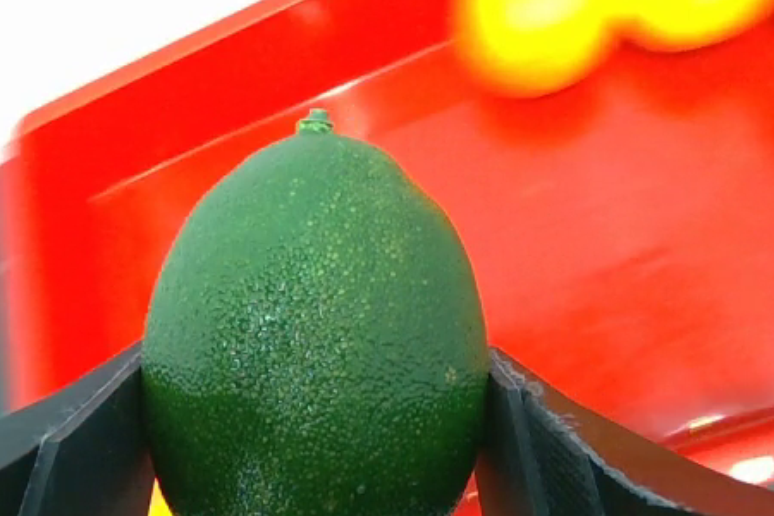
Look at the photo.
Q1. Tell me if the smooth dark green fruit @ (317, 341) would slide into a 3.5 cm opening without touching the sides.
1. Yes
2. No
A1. 2

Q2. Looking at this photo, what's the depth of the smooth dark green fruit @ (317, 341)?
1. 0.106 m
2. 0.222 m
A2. 1

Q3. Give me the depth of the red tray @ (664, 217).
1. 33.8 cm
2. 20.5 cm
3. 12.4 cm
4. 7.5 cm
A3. 1

